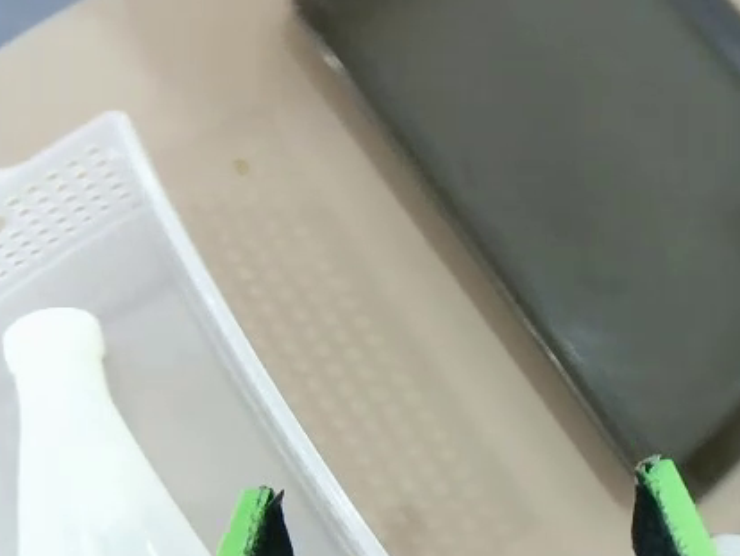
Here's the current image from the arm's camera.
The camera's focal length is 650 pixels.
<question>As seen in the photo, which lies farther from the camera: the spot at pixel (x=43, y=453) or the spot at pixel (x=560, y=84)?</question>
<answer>spot at pixel (x=560, y=84)</answer>
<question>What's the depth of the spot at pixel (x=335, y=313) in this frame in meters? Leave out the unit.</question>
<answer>0.346</answer>
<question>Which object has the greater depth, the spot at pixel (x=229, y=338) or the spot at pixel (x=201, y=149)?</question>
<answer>spot at pixel (x=201, y=149)</answer>
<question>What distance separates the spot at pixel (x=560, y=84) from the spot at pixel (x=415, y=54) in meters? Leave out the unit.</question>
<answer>0.096</answer>
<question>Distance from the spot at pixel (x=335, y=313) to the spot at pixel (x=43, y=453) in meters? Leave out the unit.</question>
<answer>0.166</answer>
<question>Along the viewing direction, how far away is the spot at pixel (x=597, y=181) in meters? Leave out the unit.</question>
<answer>0.378</answer>
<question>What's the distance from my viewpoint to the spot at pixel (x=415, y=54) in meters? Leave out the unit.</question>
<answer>0.395</answer>
